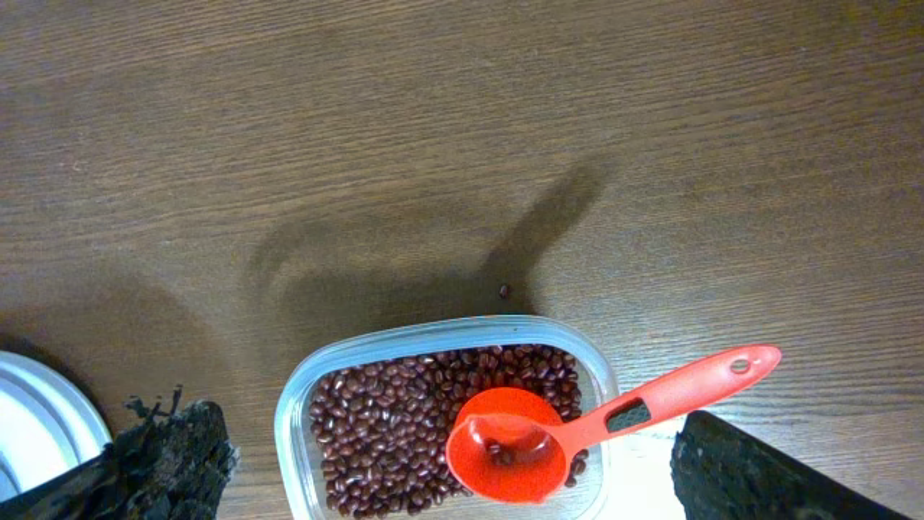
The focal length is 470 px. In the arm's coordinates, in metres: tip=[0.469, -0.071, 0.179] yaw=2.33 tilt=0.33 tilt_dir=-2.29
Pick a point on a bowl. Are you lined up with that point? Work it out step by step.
Bowl: at (469, 332)
Where the gripper would land: (469, 286)
Offset right in the picture ≈ 0.001 m
Offset up in the picture ≈ -0.011 m
Picture right, in the arm's axes = (cos(yaw), sin(yaw)) = (cos(2.33), sin(2.33)) = (-0.688, 0.725)
Picture up, in the arm's axes = (-sin(yaw), cos(yaw)) = (-0.725, -0.688)
Move = offset right · picture right + offset up · picture up = 0.001 · (-0.688, 0.725) + (-0.011) · (-0.725, -0.688) = (0.007, 0.008) m
New position = tip + move = (0.469, -0.071) + (0.007, 0.008) = (0.476, -0.063) m
Length of the move = √(0.007² + 0.008²) = 0.011 m
Lined up (within 0.02 m)? 0.011 < 0.02, so yes
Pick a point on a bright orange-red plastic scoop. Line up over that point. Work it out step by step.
Bright orange-red plastic scoop: at (506, 418)
Where the gripper would land: (469, 286)
Offset right in the picture ≈ 0.019 m
Offset up in the picture ≈ -0.061 m
Picture right, in the arm's axes = (cos(yaw), sin(yaw)) = (cos(2.33), sin(2.33)) = (-0.688, 0.725)
Picture up, in the arm's axes = (-sin(yaw), cos(yaw)) = (-0.725, -0.688)
Move = offset right · picture right + offset up · picture up = 0.019 · (-0.688, 0.725) + (-0.061) · (-0.725, -0.688) = (0.031, 0.056) m
New position = tip + move = (0.469, -0.071) + (0.031, 0.056) = (0.500, -0.015) m
Length of the move = √(0.031² + 0.056²) = 0.064 m
Lined up already (within 0.02 m)? 0.064 ≥ 0.02, so no
